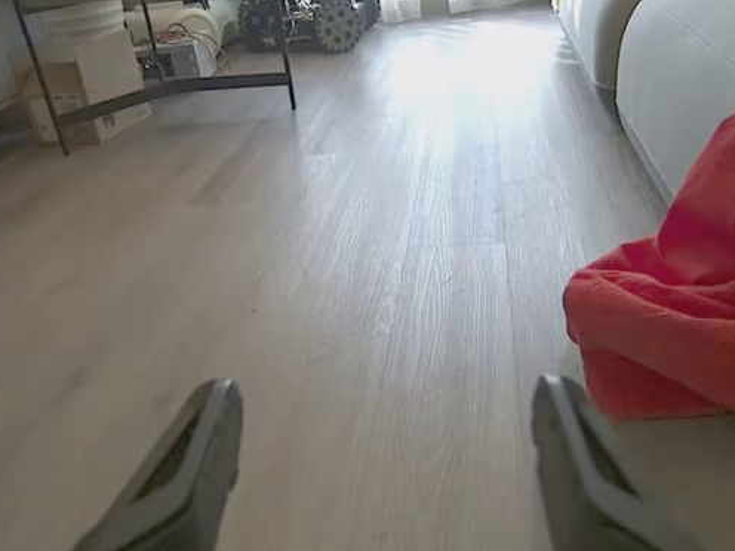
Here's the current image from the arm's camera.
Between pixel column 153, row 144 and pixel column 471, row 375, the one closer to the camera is pixel column 471, row 375.
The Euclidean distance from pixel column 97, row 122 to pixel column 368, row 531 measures 79.9in.
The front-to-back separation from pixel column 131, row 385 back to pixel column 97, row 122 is 52.4in.
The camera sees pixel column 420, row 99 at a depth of 92.9in.
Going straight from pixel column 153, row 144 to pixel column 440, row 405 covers 66.1in.
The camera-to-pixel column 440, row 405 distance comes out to 37.4in.
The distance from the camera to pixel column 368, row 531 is 30.7in.
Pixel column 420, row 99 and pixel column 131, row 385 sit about 60.5in from each other.
